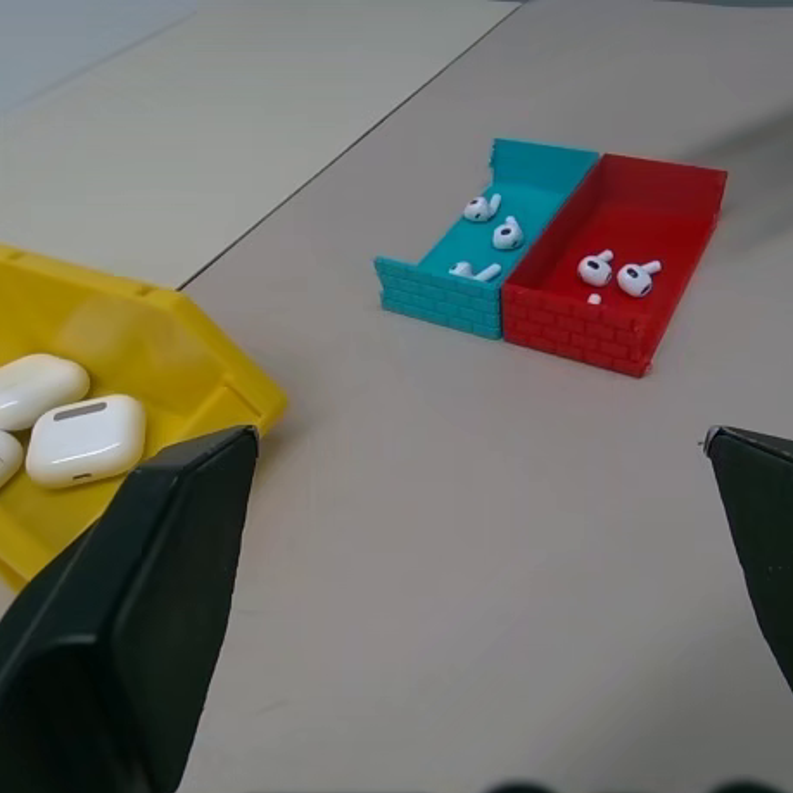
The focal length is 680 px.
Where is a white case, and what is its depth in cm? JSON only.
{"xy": [85, 441], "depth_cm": 29.5}
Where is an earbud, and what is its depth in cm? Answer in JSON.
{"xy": [634, 277], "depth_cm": 34.7}
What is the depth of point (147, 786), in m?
0.07
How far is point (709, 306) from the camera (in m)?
0.34
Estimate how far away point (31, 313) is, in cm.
32.9
